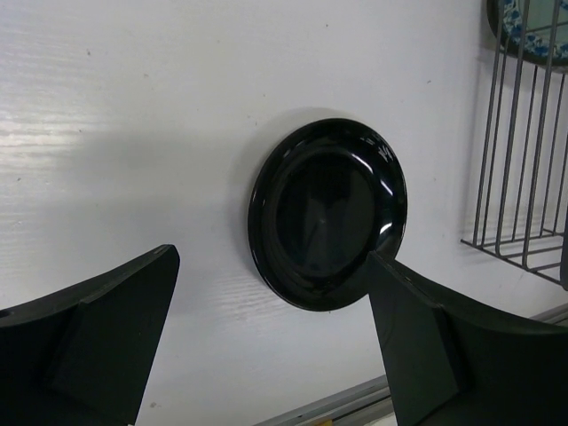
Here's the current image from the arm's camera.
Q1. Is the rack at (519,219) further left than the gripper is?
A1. No

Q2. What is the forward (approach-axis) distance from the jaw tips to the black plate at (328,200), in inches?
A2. 4.1

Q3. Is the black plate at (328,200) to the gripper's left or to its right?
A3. right

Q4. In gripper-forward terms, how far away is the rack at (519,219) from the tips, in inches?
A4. 7.5

